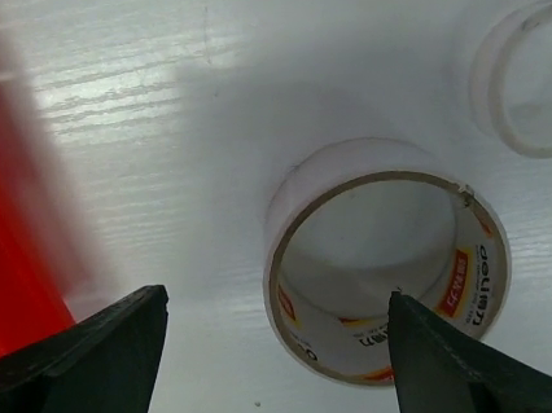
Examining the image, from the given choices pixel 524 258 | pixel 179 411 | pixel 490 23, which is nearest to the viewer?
pixel 490 23

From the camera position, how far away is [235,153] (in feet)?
0.66

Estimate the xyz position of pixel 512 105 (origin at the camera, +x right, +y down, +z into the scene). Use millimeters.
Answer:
(90, -38, 193)

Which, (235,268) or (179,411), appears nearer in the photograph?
(235,268)

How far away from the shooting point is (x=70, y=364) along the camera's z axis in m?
0.09

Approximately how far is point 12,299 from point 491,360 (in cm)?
16.3

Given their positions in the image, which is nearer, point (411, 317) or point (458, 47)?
point (411, 317)

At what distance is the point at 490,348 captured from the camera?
3.76 inches

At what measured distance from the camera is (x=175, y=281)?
0.710 ft

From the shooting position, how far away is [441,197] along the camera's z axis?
0.21 metres

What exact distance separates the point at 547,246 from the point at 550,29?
0.288 ft

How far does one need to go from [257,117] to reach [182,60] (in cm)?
3.4

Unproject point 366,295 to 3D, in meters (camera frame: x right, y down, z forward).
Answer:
(0.039, 0.039, 0.218)

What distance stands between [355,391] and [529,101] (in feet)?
0.48

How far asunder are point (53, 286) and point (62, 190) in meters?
0.04

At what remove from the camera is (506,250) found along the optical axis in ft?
0.54

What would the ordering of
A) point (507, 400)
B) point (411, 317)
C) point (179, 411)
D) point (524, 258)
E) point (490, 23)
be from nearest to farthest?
1. point (507, 400)
2. point (411, 317)
3. point (490, 23)
4. point (524, 258)
5. point (179, 411)

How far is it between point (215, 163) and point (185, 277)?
0.05 metres

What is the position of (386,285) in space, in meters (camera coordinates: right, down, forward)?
(0.048, 0.034, 0.217)

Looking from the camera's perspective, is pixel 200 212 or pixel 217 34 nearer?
pixel 217 34

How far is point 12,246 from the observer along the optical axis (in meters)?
0.18

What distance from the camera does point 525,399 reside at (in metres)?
0.07

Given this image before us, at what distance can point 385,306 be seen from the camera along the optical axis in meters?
0.22
